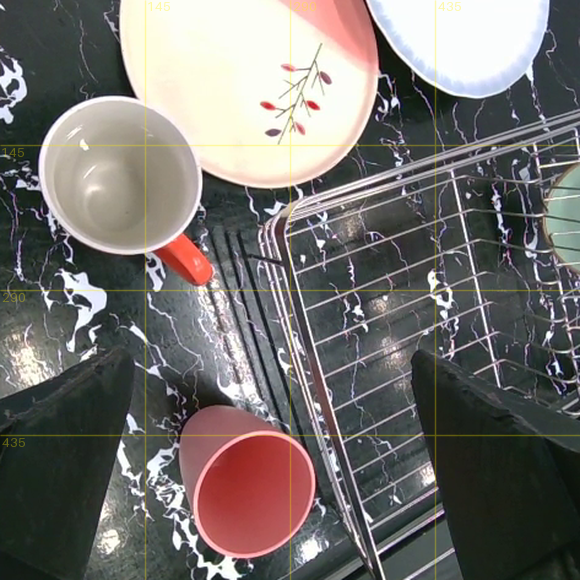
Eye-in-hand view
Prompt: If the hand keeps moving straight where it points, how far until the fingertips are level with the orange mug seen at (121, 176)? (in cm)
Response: 19.9

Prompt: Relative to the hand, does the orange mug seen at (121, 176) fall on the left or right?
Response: left

